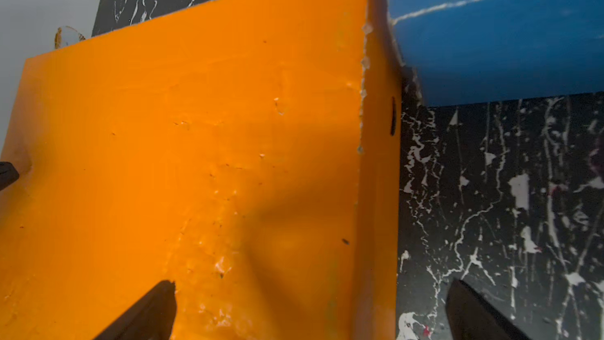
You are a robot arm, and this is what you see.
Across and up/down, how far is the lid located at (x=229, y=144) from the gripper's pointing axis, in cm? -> left: 4.1 centimeters and up: 2.7 centimeters
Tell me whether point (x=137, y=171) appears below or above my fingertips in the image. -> above
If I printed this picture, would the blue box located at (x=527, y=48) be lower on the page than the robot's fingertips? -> no
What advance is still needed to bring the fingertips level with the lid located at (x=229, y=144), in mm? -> 52 millimeters
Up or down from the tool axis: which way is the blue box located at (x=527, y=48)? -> up
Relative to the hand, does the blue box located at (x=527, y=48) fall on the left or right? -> right
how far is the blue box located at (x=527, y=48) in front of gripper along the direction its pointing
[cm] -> 5.9 centimeters
